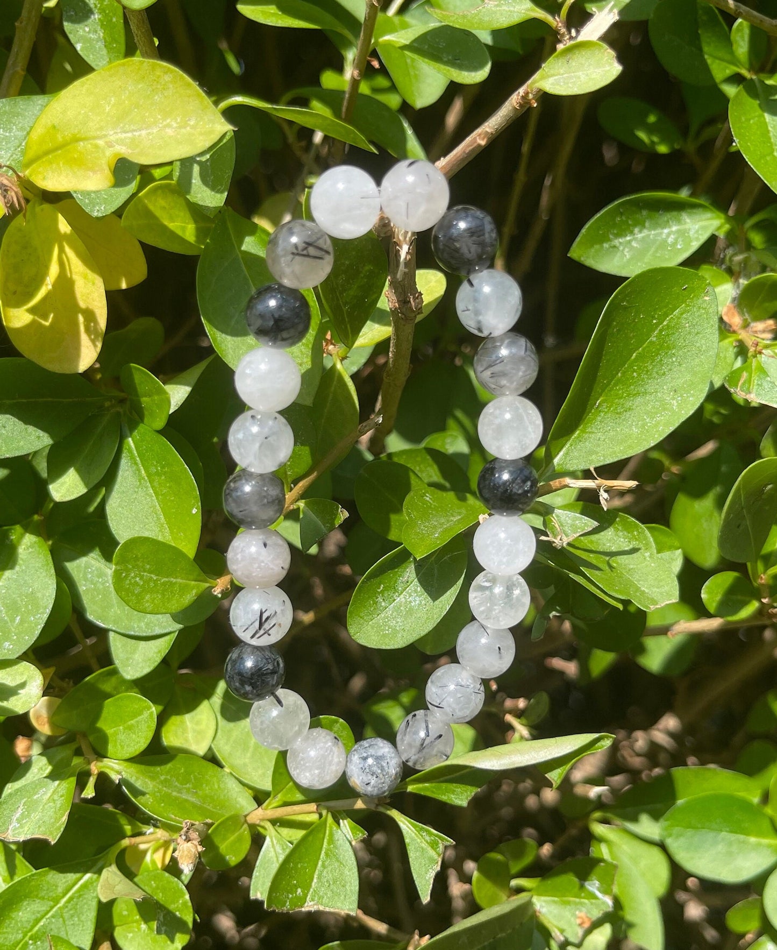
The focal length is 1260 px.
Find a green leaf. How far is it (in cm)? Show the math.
Pixel: (638, 369)
Edge pixels: (574, 468), (701, 276)
Apparent size = √((701 - 574)² + (468 - 276)²) = 230 px
Actual size ≈ 2.8 cm
Depth = focal length · actual size / apparent size = 1260 · 2.8 / 230 = 15.3 cm
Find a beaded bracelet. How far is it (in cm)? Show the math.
Pixel: (272, 450)
Edge pixels: (357, 787), (400, 165)
Apparent size = √((400 - 357)² + (787 - 165)²) = 623 px
Actual size ≈ 7.8 cm
Depth = focal length · actual size / apparent size = 1260 · 7.8 / 623 = 15.8 cm
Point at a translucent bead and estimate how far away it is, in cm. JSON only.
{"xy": [345, 201], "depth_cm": 14.5}
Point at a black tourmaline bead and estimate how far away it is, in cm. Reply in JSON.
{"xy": [464, 239], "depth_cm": 14.9}
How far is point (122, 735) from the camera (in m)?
0.167
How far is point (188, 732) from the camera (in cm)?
17.7
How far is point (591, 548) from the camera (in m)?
0.157
